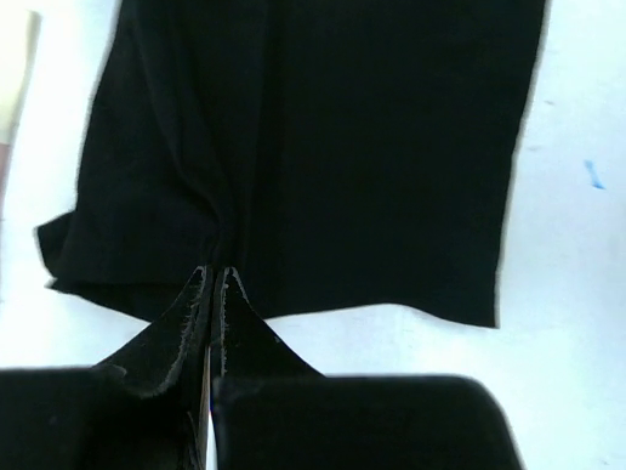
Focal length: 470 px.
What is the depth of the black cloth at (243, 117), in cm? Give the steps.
Real size ≈ 21.6 cm
Edges: (94, 95), (510, 159)
Size in the image = √((510 − 94)² + (159 − 95)²) = 421 px
Distance from the camera = focal length × real size / size in the image = 470 × 21.6 / 421 = 24.1 cm
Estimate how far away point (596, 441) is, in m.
0.245
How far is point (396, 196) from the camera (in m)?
0.244
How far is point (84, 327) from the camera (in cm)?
26.4
